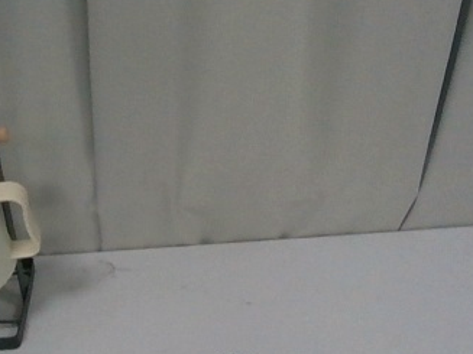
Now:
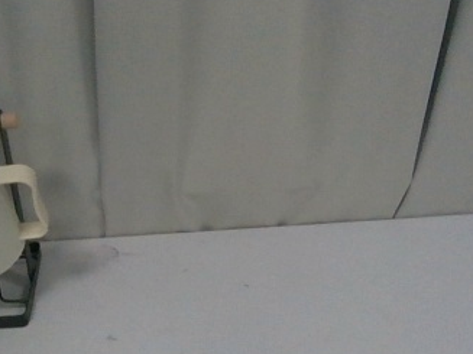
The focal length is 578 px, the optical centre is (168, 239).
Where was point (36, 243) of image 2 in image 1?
[30, 259]
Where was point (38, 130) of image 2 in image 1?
[30, 143]
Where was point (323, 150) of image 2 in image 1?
[327, 162]
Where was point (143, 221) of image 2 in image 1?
[141, 235]
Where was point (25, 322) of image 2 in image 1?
[17, 344]
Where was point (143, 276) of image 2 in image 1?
[141, 293]
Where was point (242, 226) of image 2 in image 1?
[243, 239]
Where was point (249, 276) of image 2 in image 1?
[251, 293]
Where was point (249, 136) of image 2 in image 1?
[250, 148]
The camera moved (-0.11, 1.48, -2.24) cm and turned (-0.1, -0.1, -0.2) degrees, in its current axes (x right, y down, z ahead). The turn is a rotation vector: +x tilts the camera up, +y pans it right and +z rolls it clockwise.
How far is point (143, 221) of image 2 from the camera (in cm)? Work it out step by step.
Match in image 1: (141, 235)
Lens distortion: small
Corrected for the turn = (141, 235) rotated by (0.1, 0.1, 0.2) degrees = (142, 234)
Disparity in y = 234 - 221 = 13 px
Pixels from centre = 234 - 239 = -5 px
Depth = (focal length * move down - pixels from centre * move ahead) / disparity = (578 * 1.48 - (-5) * (-2.24)) / 13 = (855.44 - 11.2) / 13 = 844.24 / 13 = 64.9 cm
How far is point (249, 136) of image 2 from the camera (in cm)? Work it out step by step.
Match in image 1: (250, 148)
Lens distortion: small
Corrected for the turn = (250, 148) rotated by (0.1, 0.1, 0.2) degrees = (251, 147)
Disparity in y = 147 - 136 = 11 px
Pixels from centre = 147 - 239 = -92 px
Depth = (focal length * move down - pixels from centre * move ahead) / disparity = (578 * 1.48 - (-92) * (-2.24)) / 11 = (855.44 - 206.08) / 11 = 649.36 / 11 = 59.0 cm
